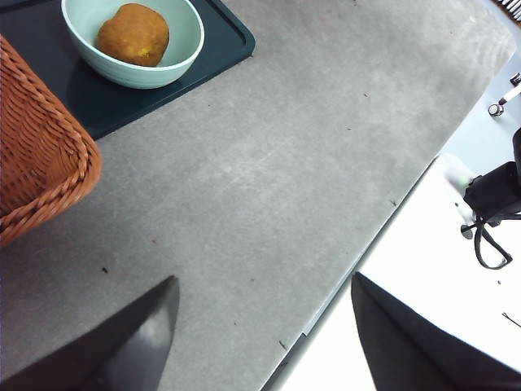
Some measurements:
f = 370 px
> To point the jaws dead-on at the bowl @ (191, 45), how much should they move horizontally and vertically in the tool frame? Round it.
Left by 7 centimeters, then up by 8 centimeters
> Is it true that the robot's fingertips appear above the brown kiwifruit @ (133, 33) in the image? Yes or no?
No
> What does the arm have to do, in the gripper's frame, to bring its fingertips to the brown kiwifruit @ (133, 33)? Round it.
Left by 12 centimeters, then up by 9 centimeters, then forward by 26 centimeters
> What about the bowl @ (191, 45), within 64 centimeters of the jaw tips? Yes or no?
Yes
